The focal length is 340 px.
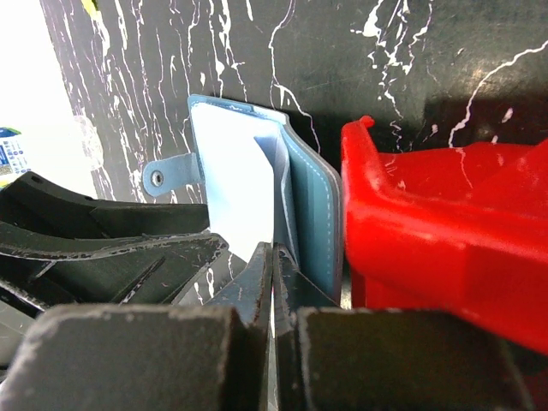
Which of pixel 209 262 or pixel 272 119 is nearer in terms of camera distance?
pixel 272 119

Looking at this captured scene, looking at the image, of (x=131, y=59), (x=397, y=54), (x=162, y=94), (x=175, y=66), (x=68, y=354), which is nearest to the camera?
(x=68, y=354)

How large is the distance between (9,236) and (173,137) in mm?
135

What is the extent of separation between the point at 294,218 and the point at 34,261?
0.125m

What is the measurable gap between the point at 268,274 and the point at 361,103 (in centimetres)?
7.1

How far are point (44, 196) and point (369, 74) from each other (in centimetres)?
19.7

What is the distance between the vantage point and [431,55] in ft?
0.327

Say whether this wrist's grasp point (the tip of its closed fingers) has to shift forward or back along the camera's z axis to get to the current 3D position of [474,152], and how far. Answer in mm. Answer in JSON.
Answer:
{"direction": "back", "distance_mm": 58}

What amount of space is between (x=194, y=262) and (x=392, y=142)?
0.406 feet

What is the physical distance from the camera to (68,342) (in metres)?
0.032

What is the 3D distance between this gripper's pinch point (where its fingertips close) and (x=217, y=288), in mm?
158

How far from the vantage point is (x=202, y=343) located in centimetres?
3.2

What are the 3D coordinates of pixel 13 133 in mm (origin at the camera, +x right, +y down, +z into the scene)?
(-306, -88, 384)

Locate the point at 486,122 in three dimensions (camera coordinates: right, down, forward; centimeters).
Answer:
(6.0, -2.5, 9.4)

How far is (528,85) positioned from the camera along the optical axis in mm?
85

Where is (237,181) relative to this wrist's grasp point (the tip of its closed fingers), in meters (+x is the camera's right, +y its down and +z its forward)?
(-0.020, -0.035, 0.034)

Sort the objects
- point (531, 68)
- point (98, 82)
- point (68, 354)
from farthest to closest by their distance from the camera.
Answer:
point (98, 82), point (531, 68), point (68, 354)

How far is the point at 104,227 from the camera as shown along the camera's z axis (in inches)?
8.58

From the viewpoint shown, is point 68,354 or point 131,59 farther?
point 131,59

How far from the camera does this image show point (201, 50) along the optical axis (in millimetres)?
192

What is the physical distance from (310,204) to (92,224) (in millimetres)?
162

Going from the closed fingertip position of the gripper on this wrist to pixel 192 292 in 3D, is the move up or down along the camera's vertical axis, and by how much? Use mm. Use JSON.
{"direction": "down", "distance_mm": 66}

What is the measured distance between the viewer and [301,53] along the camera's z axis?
137mm

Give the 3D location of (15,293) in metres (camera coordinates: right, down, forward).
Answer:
(-0.115, 0.037, 0.146)

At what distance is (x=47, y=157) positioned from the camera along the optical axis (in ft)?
1.317

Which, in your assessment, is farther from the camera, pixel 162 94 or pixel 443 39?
pixel 162 94

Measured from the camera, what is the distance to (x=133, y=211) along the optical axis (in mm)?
220
